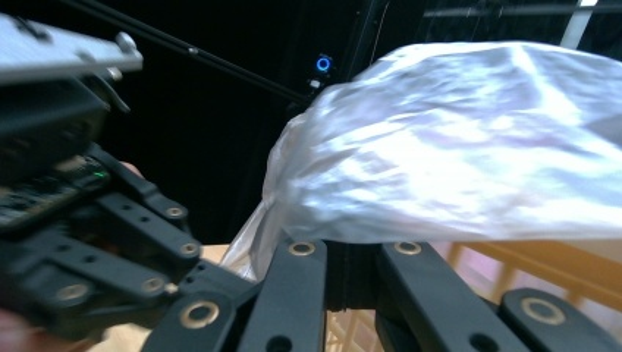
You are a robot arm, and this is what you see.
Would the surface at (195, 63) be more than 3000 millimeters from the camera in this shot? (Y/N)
N.
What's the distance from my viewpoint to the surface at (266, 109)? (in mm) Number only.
1352
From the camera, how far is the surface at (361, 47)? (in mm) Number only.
1403
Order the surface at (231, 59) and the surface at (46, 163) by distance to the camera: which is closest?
surface at (46, 163)
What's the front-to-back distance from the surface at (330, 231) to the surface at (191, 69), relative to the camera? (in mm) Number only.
1056
